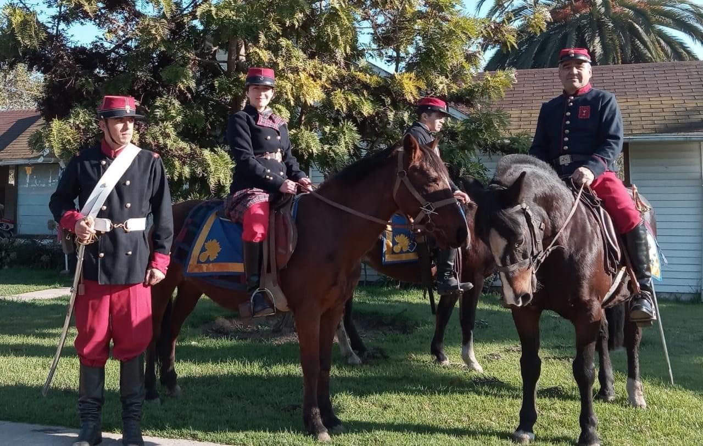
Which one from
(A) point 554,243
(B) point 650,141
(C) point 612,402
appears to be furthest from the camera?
(B) point 650,141

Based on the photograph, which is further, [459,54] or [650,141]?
[650,141]

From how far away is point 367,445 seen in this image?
14.2ft

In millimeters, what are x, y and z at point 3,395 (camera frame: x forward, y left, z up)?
(5426, 3006, -1490)

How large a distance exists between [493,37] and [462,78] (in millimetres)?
713

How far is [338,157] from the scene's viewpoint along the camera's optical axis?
748cm

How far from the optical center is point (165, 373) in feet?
18.4

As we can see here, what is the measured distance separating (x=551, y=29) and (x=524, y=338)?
21088 millimetres

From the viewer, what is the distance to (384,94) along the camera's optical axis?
315 inches

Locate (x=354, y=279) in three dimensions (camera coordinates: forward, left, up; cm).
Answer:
(475, -2, -43)

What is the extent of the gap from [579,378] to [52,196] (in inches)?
153

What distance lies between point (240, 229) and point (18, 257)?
536 inches

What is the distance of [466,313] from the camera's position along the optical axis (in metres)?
6.78

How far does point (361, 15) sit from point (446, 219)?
4667 mm

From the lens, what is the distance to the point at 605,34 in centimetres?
2248

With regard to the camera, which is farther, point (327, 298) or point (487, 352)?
point (487, 352)

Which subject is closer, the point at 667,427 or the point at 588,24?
the point at 667,427

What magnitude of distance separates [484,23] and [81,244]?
5829 mm

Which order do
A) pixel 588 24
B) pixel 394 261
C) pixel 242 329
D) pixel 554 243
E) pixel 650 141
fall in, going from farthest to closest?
pixel 588 24 → pixel 650 141 → pixel 242 329 → pixel 394 261 → pixel 554 243

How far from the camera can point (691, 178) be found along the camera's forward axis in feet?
40.4

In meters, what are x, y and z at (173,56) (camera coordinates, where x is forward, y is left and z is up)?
(7.06, 2.00, 1.88)

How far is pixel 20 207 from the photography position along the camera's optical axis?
63.7 ft

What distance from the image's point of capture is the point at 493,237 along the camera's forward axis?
391 cm
